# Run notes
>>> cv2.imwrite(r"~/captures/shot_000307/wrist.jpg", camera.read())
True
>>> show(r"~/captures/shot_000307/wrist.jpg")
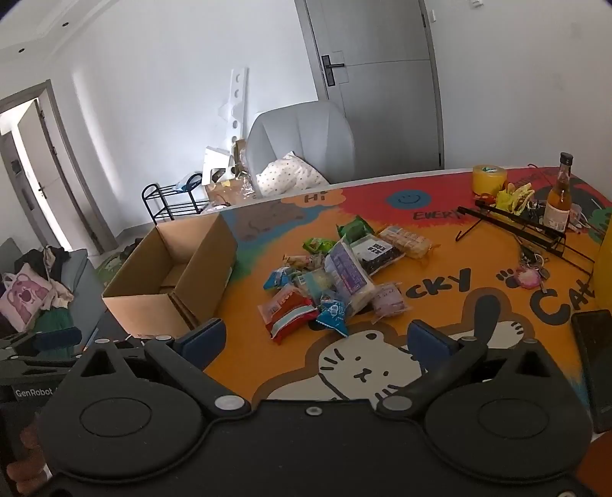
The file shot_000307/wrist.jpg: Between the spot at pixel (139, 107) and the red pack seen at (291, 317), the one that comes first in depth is the red pack seen at (291, 317).
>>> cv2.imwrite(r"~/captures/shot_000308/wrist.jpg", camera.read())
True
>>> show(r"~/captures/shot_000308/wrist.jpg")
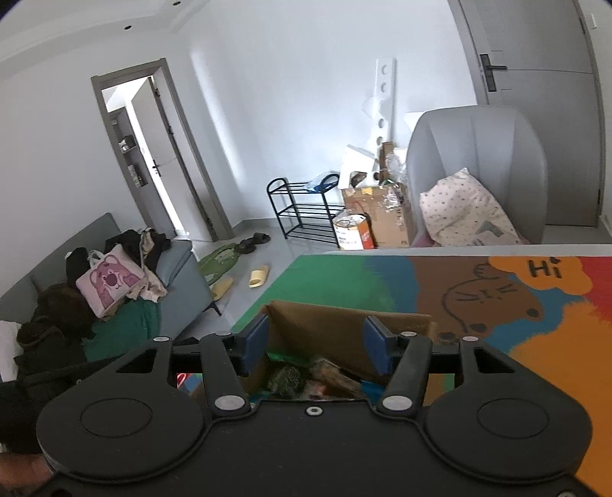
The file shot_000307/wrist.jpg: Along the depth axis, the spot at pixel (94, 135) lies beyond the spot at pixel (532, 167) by 56 inches.
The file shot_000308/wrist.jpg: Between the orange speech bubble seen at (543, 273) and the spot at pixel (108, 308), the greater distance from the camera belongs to the spot at pixel (108, 308).
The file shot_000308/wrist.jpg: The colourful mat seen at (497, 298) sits 12 inches from the camera.
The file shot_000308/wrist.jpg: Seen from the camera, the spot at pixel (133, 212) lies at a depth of 81 inches.
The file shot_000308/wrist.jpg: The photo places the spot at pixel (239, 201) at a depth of 113 inches.
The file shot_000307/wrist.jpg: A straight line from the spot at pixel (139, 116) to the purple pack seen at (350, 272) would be 100 inches long.
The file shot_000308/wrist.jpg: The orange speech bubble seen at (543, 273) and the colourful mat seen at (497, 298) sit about 4 inches from each other.
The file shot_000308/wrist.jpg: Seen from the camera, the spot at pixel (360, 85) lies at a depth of 65 inches.
